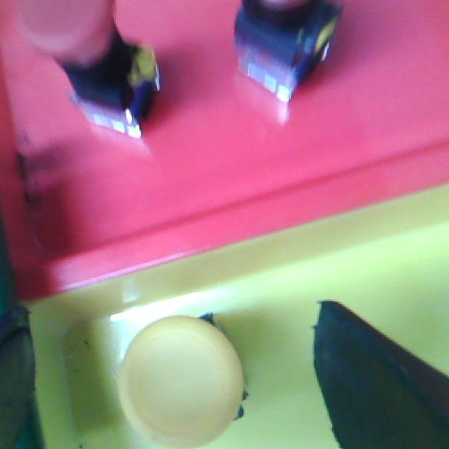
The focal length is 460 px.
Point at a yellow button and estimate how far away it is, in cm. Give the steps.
Position in the image: (180, 373)
Edge pixels: (118, 382), (242, 382)
Apparent size = 242 - 118 = 124 px
True size: about 3.8 cm
Distance = focal length * true size / apparent size = 460 * 3.8 / 124 = 14.1 cm
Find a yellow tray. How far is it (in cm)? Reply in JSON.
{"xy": [394, 259], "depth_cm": 20.9}
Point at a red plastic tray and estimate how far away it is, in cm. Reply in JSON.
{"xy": [101, 205], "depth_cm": 23.6}
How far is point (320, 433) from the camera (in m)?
0.20
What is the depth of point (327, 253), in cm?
21.3
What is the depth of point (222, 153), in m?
0.23
